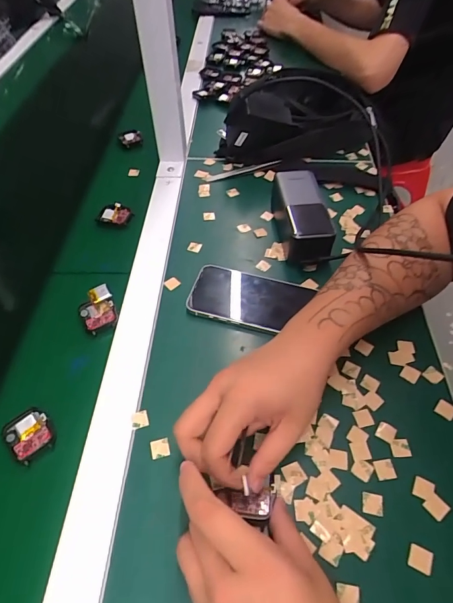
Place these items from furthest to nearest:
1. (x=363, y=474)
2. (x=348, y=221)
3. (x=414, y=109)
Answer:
(x=414, y=109) > (x=348, y=221) > (x=363, y=474)

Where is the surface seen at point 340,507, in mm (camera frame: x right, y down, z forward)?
(92, 166, 310)

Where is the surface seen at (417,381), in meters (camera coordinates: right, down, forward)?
(0.189, 0.080, 0.382)

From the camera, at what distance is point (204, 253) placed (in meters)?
0.493

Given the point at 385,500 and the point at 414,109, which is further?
the point at 414,109

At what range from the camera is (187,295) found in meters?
0.451

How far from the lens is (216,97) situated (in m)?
0.755

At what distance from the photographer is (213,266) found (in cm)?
46.5

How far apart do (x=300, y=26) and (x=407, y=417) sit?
935 millimetres

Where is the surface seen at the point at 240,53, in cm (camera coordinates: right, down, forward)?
(3.3, -58.1, 90.3)

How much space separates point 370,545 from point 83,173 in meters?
1.413

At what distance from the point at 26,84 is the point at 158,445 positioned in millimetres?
1189

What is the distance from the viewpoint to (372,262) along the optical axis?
0.381 meters

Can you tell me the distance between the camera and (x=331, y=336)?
1.068 ft

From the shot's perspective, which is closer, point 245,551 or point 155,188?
point 245,551

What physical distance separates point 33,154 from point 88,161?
0.570 ft

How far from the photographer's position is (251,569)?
0.722 feet

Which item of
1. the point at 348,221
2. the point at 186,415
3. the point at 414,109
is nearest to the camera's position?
the point at 186,415

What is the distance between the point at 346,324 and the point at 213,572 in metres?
0.208

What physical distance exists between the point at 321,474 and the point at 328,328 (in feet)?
0.406

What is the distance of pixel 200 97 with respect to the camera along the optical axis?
76.9cm

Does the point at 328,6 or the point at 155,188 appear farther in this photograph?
the point at 328,6

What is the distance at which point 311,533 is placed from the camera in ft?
0.980
